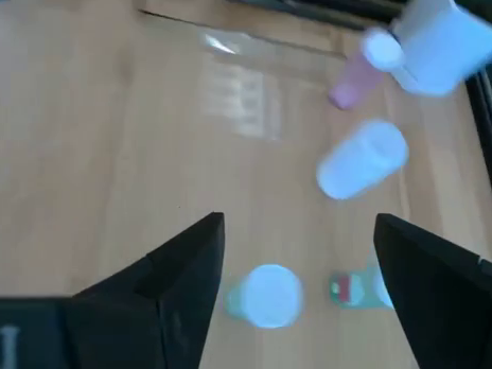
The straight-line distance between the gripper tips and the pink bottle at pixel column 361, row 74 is 167 mm.
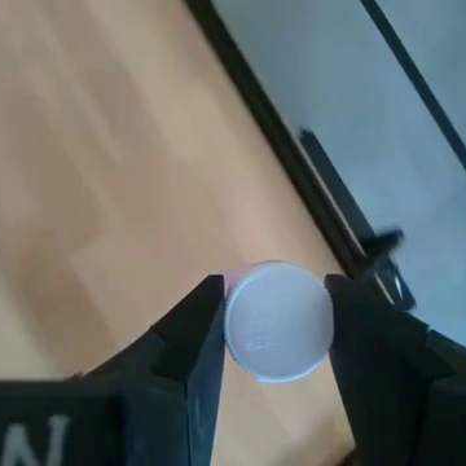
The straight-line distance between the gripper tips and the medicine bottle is 15 mm.
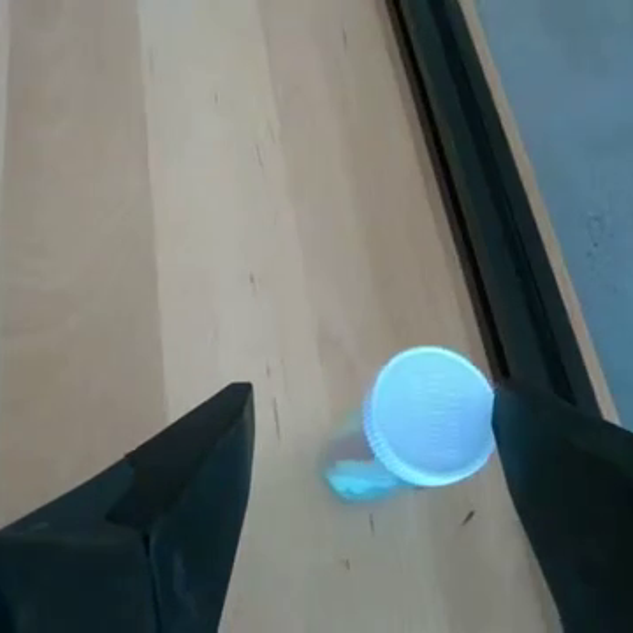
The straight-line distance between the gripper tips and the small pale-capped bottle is 8 mm.
